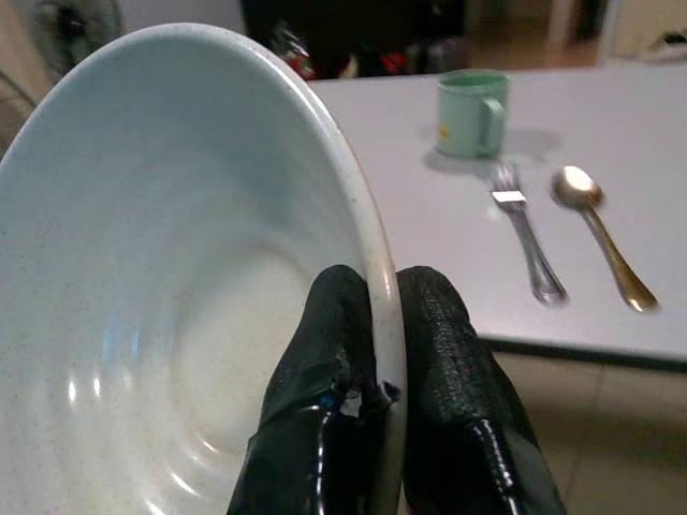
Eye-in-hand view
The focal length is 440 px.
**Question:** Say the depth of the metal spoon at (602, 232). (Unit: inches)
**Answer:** It's about 14.4 in away.

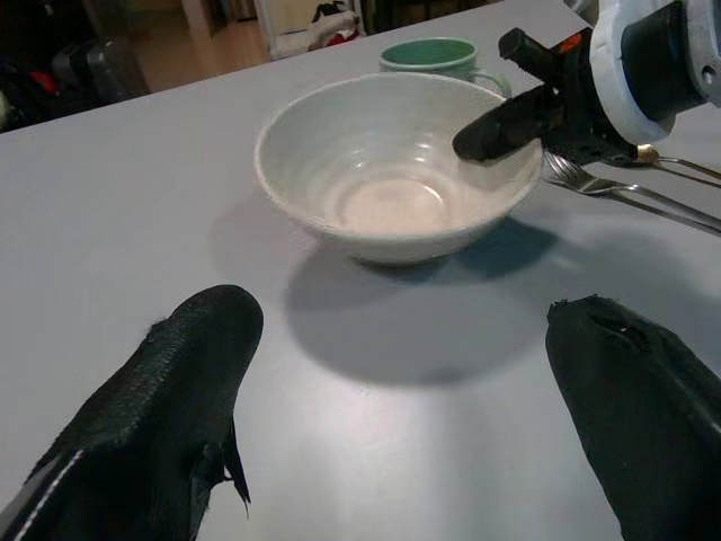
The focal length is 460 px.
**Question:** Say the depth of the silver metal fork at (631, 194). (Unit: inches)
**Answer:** It's about 12.8 in away.

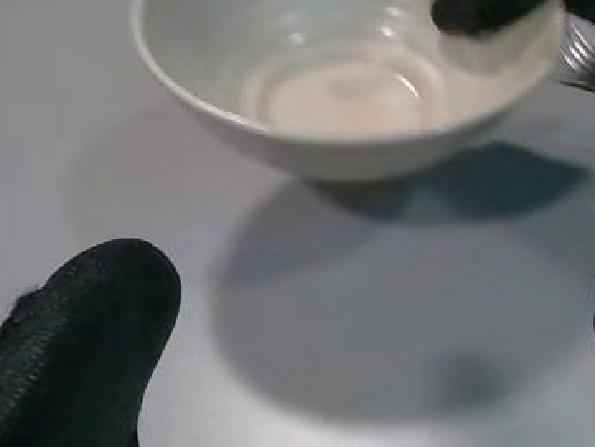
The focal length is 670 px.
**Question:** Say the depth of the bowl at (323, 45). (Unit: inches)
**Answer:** It's about 12.3 in away.

